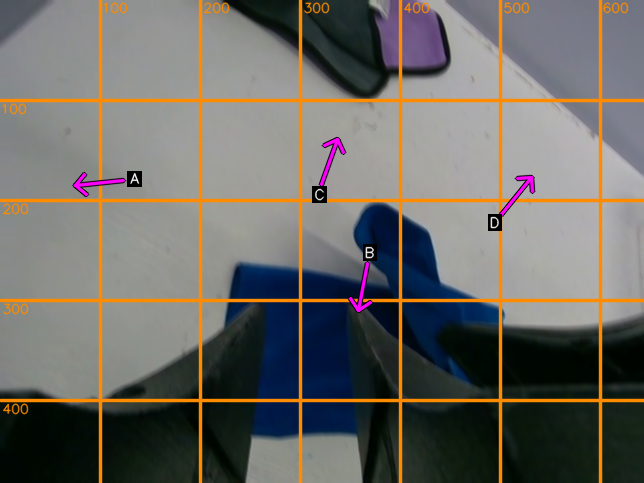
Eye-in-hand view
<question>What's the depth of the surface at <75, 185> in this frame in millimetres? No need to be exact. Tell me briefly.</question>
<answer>The depth of the surface at <75, 185> is 326 mm.</answer>
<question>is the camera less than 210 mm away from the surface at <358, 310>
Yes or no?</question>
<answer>Yes</answer>
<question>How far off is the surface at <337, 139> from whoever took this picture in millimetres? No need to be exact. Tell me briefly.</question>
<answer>Measured from the camera, the surface at <337, 139> is 440 mm away.</answer>
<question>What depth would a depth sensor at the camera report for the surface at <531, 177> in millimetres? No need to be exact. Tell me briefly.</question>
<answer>From where the picture was taken, the surface at <531, 177> is about 555 mm away.</answer>
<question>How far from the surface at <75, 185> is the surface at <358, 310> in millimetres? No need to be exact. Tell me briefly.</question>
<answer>The surface at <75, 185> lies at a distance from the surface at <358, 310> of about 303 mm.</answer>
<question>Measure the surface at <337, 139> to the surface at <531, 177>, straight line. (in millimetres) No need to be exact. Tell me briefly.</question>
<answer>Measured in 3D, the distance from the surface at <337, 139> to the surface at <531, 177> is 303 mm.</answer>
